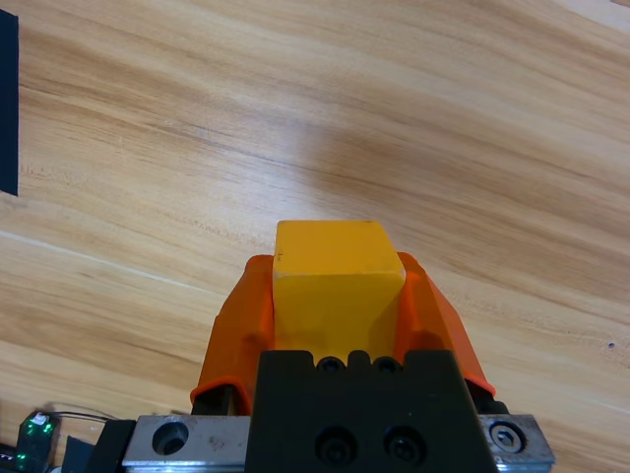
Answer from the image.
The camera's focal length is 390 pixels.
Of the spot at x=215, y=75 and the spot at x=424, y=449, the spot at x=215, y=75 is lower.
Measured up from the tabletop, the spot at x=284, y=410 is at 168 millimeters.
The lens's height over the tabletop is 222 millimeters.
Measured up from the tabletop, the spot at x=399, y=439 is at 171 millimeters.
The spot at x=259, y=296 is 121 millimeters above the tabletop.
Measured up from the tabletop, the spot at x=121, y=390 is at 0 millimeters.
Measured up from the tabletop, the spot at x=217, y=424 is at 165 millimeters.
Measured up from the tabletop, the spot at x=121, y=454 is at 171 millimeters.
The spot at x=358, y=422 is 170 millimeters above the tabletop.
